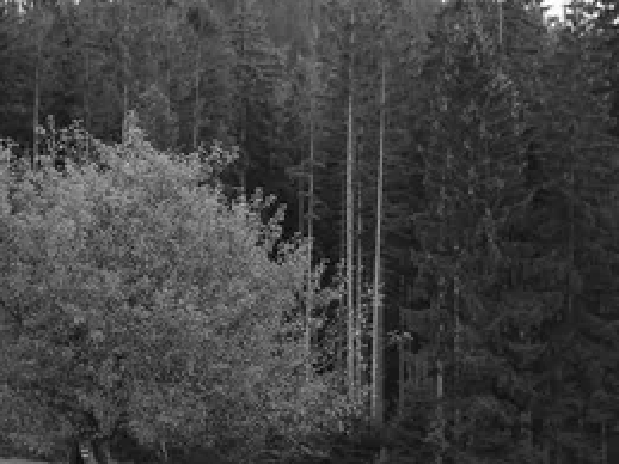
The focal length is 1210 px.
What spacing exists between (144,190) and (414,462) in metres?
43.8

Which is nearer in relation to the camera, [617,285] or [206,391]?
[206,391]

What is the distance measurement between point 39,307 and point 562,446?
4704cm

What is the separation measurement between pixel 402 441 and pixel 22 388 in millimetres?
44939

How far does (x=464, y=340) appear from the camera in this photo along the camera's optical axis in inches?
2677

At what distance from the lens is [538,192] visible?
73689 mm

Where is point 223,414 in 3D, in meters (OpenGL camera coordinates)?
(-2.06, -4.42, -29.40)

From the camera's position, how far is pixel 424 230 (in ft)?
237

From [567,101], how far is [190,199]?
46.9 metres

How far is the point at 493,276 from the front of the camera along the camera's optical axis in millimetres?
68848

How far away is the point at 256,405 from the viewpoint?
29.4m

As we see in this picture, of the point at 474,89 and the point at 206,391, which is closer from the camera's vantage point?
the point at 206,391

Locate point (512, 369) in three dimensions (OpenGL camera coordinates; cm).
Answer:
(1153, -782, -6767)

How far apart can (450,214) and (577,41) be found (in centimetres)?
1615

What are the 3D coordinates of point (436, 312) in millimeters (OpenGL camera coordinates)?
(7429, -4702, -70387)

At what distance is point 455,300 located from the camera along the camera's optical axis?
70782mm

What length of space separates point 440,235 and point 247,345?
142 feet

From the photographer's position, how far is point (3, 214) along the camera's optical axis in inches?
1137

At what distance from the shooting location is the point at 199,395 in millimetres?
28734

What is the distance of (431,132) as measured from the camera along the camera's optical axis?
75.9 metres
